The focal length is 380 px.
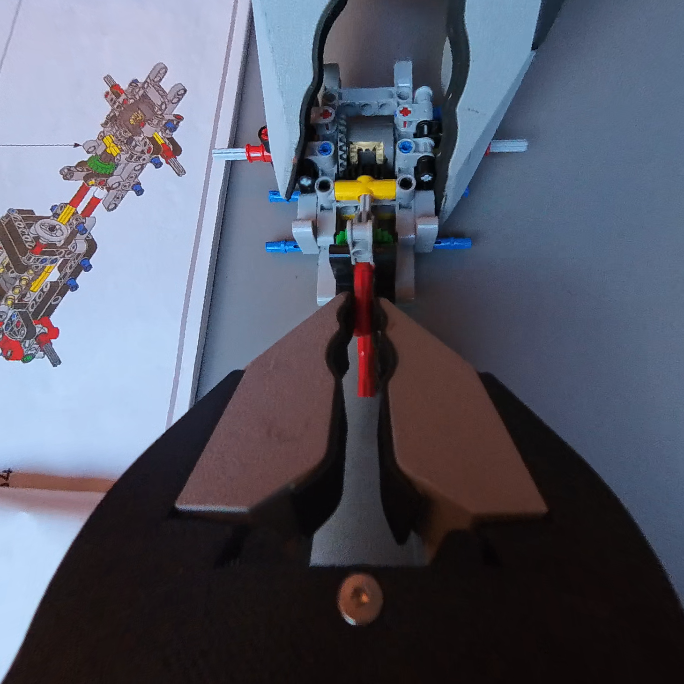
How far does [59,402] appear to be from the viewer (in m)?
0.16

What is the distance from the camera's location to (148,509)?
2.64 inches

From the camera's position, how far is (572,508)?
6.3 cm

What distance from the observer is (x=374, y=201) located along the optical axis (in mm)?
149

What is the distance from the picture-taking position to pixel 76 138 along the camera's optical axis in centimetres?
18.9

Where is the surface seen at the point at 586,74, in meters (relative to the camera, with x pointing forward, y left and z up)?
(0.174, -0.120, 0.131)

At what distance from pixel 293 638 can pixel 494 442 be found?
49 millimetres

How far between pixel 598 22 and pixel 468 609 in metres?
0.26

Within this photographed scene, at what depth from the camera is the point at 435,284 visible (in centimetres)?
16.1

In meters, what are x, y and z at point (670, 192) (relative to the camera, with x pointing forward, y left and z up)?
(0.159, -0.149, 0.067)

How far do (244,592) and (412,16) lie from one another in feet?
0.82

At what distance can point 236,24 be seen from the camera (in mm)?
196

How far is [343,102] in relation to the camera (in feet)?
0.53

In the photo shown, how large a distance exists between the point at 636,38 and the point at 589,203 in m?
0.10

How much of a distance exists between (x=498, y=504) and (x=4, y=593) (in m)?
0.17

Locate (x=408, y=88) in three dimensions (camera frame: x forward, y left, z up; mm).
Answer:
(158, -30, 109)

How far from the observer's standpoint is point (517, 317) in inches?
6.09

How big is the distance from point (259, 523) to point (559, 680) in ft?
0.15
